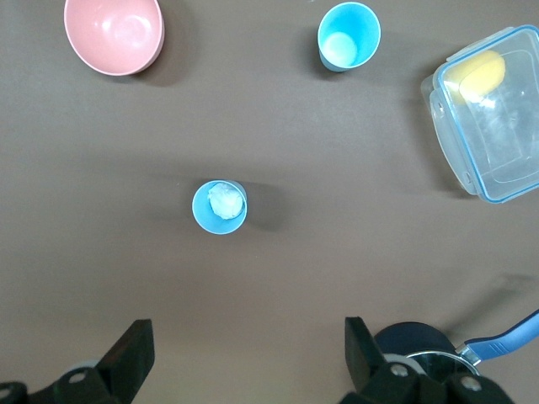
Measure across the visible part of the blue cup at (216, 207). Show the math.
Actual size ≈ 8.0 cm
Opposite edges: (192, 207), (247, 207)
Size in the image = 247 - 192 = 55 px
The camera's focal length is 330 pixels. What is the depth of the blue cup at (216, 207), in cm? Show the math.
Depth = focal length · actual size / size in the image = 330 · 8.0 / 55 = 48.0 cm
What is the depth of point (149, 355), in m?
0.146
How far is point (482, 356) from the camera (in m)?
0.485
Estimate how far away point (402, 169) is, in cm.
50.6
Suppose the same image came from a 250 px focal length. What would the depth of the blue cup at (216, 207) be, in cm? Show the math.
Depth = focal length · actual size / size in the image = 250 · 8.0 / 55 = 36.4 cm
